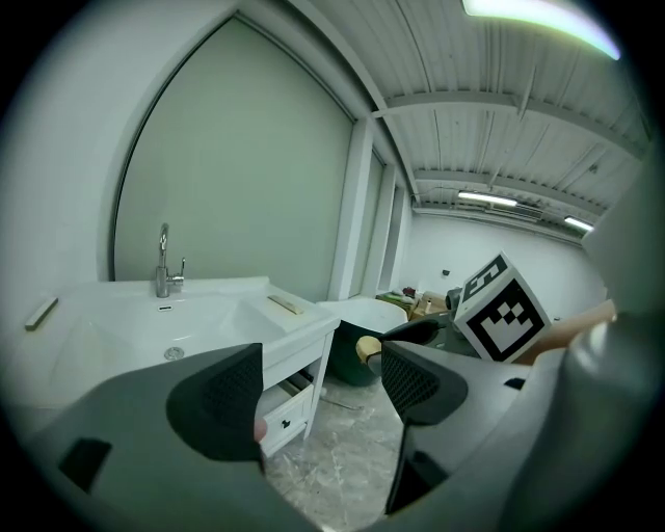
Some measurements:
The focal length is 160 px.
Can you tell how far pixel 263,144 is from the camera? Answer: 75.9 cm
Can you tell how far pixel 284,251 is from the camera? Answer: 107.5 cm
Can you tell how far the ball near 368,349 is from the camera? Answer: 19.6 cm
